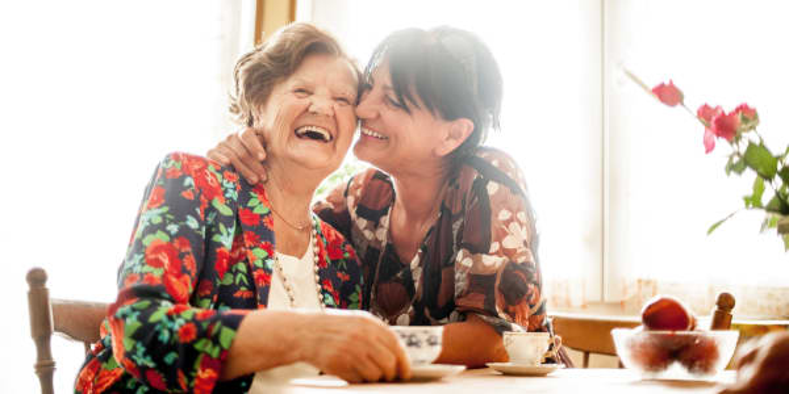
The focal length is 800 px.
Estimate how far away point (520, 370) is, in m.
1.233
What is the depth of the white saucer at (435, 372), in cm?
106.8
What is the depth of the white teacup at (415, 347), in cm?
103.8
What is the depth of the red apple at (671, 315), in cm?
114.6
